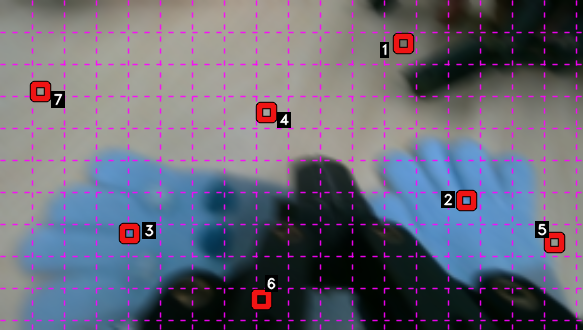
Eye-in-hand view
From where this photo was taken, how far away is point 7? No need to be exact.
About 15 centimetres
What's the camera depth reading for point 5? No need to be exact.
About 15 centimetres
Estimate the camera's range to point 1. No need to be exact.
About 21 centimetres
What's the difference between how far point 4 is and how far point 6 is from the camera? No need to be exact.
About 11 centimetres
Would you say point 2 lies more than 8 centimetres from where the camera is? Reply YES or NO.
YES
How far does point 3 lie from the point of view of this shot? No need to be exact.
About 12 centimetres
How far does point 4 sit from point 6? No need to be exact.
About 12 centimetres
